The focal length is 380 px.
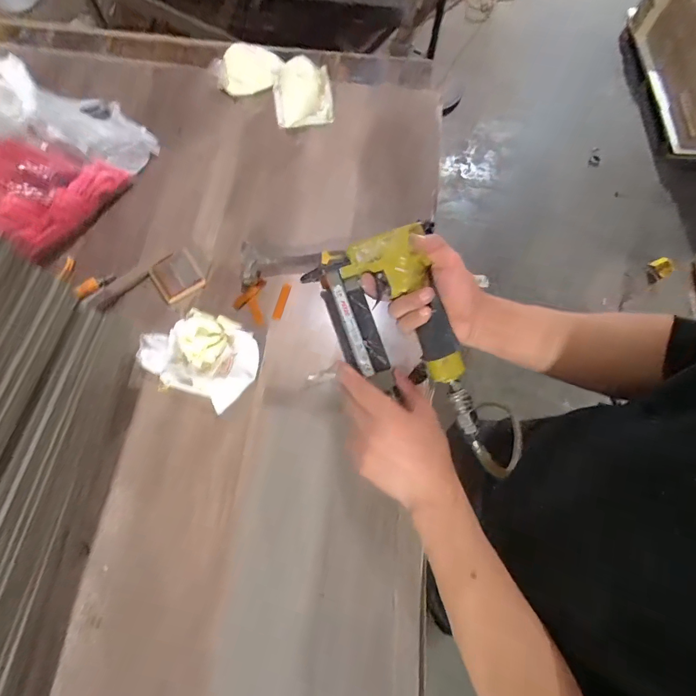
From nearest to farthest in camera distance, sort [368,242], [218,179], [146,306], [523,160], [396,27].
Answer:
[368,242] → [146,306] → [218,179] → [396,27] → [523,160]

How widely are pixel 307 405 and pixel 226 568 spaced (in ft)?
0.811

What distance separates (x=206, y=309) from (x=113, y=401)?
0.200 metres

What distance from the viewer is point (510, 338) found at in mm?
414

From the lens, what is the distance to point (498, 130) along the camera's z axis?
2.000 metres

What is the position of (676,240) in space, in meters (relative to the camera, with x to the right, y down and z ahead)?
(1.484, -0.486, 1.716)

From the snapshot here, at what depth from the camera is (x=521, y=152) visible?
79.80 inches

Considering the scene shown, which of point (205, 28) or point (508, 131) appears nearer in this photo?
point (205, 28)

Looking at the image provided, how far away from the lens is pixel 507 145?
199.0 centimetres

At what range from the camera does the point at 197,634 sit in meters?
0.452

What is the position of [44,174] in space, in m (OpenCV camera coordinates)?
(-0.462, -0.264, 0.580)

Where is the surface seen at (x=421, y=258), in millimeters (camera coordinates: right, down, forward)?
(78, -95, 404)

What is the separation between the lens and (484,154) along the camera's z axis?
1.925 m

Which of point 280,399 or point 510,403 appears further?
point 510,403

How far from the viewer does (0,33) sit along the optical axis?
78.6 centimetres

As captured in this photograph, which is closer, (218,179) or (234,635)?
(234,635)

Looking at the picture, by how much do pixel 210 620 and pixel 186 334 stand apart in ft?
1.193

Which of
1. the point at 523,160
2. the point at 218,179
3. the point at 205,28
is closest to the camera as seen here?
the point at 218,179

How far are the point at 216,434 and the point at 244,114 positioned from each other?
2.024 ft

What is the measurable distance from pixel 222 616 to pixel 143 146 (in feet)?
2.503

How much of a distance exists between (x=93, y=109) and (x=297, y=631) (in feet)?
2.995

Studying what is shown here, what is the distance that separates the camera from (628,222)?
5.853 ft

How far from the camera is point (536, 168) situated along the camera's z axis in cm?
200.4
